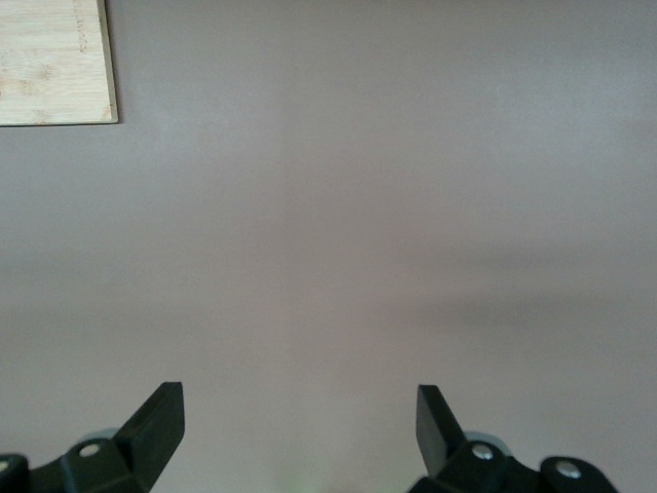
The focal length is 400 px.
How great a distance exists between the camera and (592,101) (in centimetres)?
53.1

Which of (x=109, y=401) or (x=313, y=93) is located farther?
(x=109, y=401)

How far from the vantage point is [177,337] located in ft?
2.008

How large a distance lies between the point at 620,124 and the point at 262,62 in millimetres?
494

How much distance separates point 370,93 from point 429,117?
8.7cm

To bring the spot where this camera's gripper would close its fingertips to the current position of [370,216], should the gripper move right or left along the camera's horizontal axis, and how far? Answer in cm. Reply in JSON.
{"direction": "right", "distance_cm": 6.6}

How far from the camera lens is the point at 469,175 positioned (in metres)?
0.555

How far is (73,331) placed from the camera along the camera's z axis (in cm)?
61.3

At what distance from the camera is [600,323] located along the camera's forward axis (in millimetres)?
594

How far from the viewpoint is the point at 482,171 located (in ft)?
1.815

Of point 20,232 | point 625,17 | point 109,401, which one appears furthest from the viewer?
point 109,401

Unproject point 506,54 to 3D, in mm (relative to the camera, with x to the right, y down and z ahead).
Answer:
(233, -256, 522)

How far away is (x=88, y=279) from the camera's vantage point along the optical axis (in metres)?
0.595

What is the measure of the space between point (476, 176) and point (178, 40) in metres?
0.445

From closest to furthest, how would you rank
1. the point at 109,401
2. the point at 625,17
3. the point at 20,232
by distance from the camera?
the point at 625,17, the point at 20,232, the point at 109,401

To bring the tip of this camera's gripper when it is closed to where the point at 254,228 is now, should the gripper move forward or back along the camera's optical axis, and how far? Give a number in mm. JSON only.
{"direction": "forward", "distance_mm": 412}

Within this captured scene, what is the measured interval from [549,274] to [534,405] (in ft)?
0.700

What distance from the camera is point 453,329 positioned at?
60.1 cm

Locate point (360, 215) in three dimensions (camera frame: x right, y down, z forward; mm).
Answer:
(42, -47, 569)

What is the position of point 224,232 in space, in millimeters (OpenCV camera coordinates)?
(-155, -23, 578)

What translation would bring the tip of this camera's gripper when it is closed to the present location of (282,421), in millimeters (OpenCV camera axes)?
(-67, 220, 474)

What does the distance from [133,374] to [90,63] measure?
1.501ft

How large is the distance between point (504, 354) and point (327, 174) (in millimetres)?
384

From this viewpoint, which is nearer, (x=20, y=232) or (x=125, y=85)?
(x=125, y=85)

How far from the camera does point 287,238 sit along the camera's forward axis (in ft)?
1.896

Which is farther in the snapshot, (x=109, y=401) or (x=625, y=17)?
(x=109, y=401)

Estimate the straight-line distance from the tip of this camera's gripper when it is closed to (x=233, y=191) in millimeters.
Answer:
444
